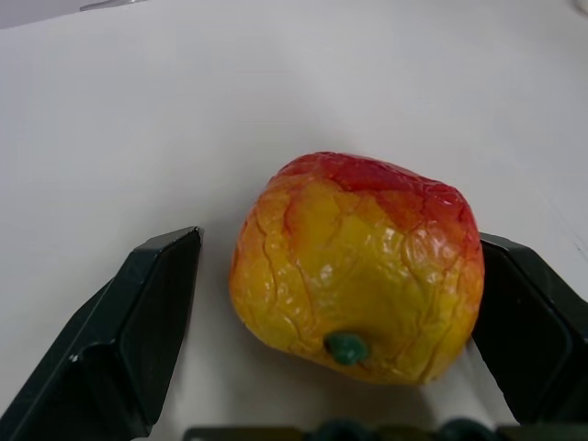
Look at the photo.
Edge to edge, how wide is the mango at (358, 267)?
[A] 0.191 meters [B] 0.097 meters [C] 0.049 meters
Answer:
[C]
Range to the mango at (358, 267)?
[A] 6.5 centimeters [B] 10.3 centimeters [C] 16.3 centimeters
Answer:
[A]
